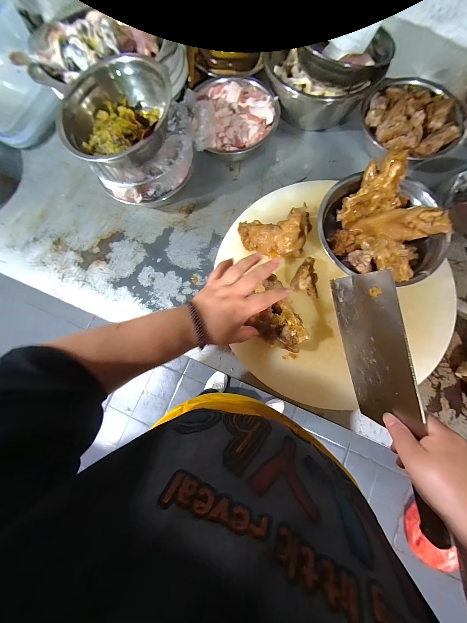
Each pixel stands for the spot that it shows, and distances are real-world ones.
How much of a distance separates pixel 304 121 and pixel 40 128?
626 millimetres

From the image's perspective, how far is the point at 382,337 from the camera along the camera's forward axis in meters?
0.267

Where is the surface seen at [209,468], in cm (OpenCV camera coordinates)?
(-1.9, 12.8, 18.5)

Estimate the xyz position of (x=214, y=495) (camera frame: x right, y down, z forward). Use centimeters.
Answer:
(-1.4, 13.6, 16.8)

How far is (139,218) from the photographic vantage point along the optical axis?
1.623 ft

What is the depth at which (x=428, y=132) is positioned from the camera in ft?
1.500

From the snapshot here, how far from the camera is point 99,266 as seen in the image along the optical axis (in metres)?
0.477

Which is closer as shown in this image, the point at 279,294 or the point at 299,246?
the point at 279,294

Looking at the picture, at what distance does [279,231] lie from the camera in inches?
15.02

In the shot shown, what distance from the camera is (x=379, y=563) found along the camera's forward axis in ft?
0.556

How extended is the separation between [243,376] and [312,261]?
0.242 metres

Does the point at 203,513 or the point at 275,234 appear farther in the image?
the point at 275,234

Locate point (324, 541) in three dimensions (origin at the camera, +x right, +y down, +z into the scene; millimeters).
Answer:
(67, 169, 167)

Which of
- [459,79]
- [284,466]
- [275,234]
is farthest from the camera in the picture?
[459,79]

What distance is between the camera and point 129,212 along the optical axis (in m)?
0.495

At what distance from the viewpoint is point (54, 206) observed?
0.504m

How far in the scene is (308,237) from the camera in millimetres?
422

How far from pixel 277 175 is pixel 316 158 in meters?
0.100

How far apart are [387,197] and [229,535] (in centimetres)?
48.6

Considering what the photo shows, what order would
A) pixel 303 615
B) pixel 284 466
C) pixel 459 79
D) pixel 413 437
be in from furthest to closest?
pixel 459 79 → pixel 413 437 → pixel 284 466 → pixel 303 615

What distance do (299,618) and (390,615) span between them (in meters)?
0.066

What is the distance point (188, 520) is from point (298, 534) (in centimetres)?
8.1

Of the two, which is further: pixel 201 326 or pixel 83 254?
pixel 83 254
